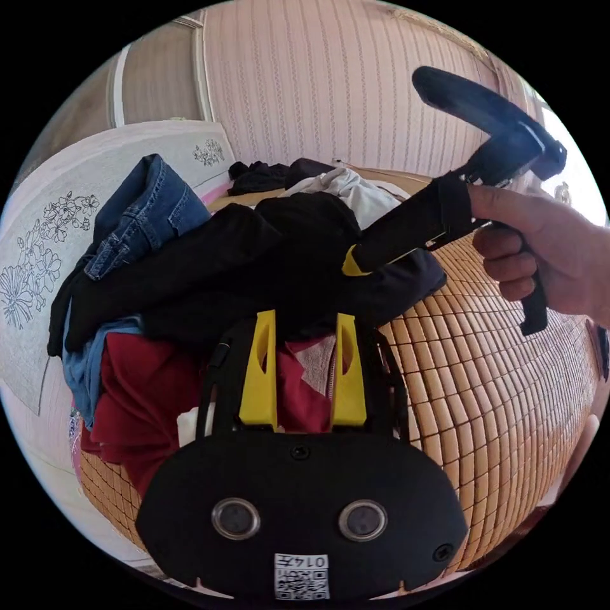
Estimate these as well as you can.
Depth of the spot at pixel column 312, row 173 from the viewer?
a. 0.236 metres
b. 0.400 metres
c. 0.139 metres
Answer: b
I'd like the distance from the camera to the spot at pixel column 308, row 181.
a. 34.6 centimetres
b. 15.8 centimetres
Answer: a
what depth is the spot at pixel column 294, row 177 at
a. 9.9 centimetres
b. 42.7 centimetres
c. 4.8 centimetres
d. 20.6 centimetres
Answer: b
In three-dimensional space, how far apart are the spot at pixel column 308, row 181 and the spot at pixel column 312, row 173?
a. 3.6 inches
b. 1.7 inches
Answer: a
